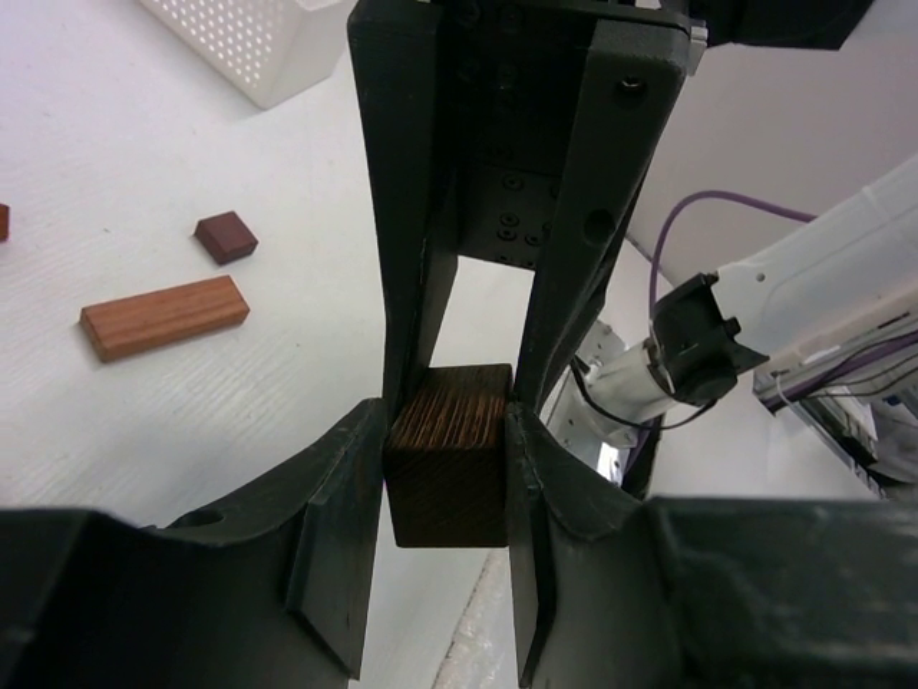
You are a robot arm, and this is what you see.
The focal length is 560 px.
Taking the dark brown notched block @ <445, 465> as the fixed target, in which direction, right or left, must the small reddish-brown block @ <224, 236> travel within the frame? right
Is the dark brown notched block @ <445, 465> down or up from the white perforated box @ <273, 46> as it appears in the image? down
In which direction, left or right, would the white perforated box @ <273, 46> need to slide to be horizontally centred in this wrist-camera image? right
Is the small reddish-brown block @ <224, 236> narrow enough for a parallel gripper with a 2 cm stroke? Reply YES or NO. NO
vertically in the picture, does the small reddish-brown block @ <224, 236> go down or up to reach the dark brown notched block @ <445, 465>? down
